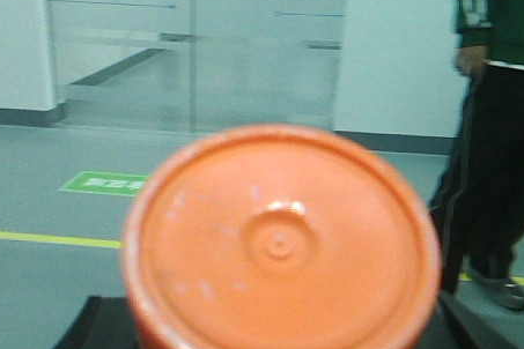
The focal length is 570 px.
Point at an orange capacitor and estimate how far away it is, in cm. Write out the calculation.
Location: (280, 253)
Opposite edges: (128, 298), (435, 298)
Span in the image = 435 - 128 = 307 px
Real span ≈ 4.4 cm
Depth = focal length × real span / span in the image = 570 × 4.4 / 307 = 8.2 cm
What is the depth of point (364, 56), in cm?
310.4
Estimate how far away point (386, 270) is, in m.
0.09
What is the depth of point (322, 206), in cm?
9.0
